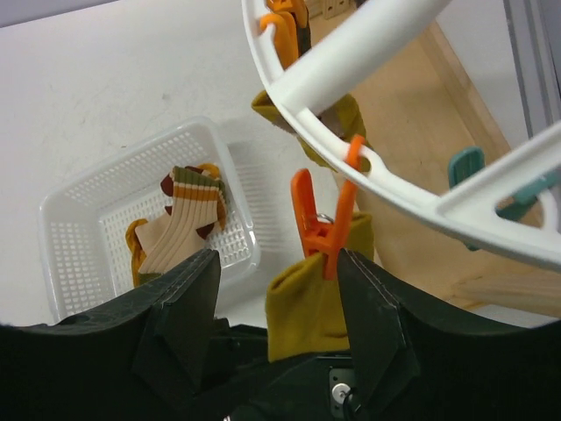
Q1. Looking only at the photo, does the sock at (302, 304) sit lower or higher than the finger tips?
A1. The sock at (302, 304) is lower in the photo.

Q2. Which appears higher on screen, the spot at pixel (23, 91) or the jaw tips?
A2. In the picture, the spot at pixel (23, 91) appears higher than the jaw tips.

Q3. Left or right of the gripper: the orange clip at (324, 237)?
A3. Right.

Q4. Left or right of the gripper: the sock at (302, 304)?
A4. Right.

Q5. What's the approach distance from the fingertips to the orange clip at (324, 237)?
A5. 0.013 metres along the approach axis.

